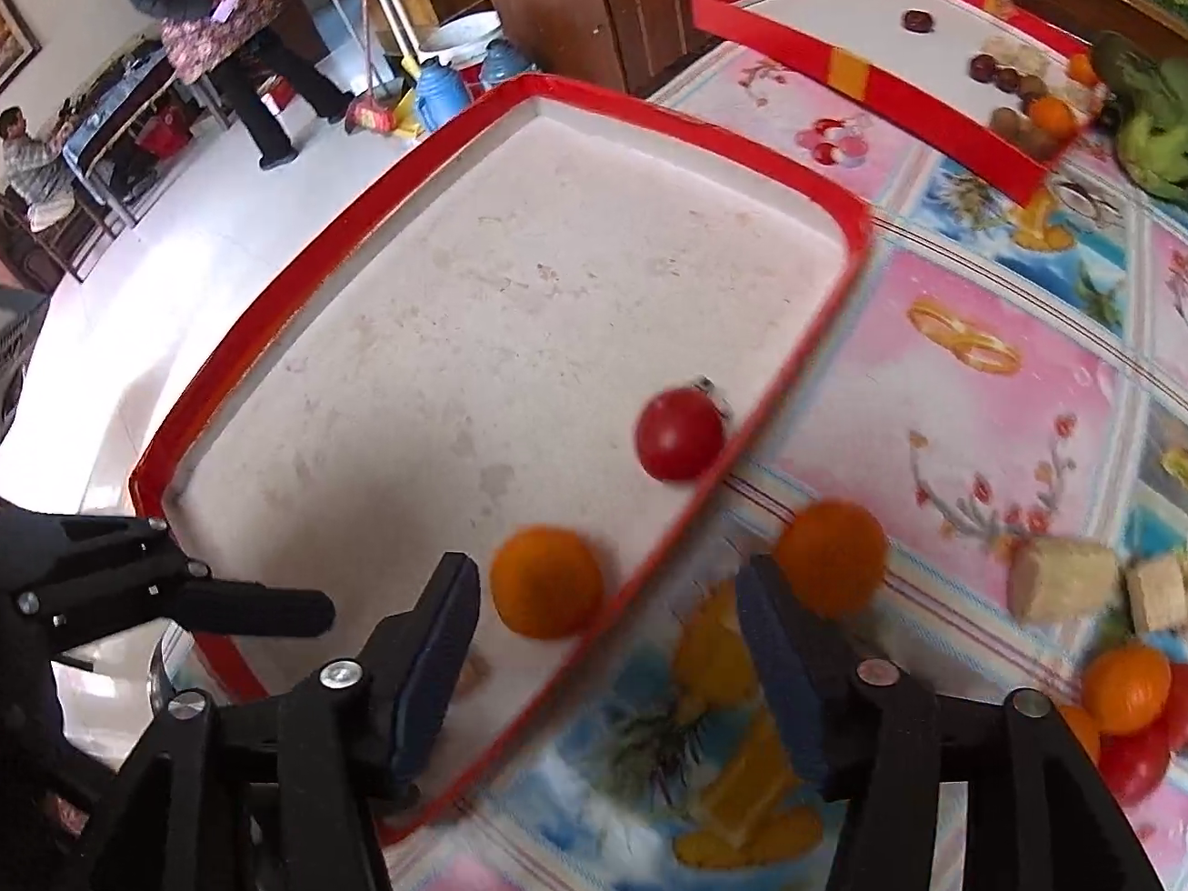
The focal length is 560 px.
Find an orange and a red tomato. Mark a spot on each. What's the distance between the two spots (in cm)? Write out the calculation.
Orange: at (546, 584), depth: about 15.4 cm
Red tomato: at (678, 428), depth: about 17.4 cm
Difference across the image: about 5.9 cm
Depth difference = 17.4 - 15.4 = 2.0 cm
Straight-line distance = sqrt(difference across the image^2 + depth difference^2) = sqrt(5.9^2 + 2.0^2) = 6.2 cm
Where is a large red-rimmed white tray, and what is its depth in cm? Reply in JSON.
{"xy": [445, 375], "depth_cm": 22.0}
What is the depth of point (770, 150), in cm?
21.5
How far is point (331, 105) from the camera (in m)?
1.88
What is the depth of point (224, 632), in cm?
13.8
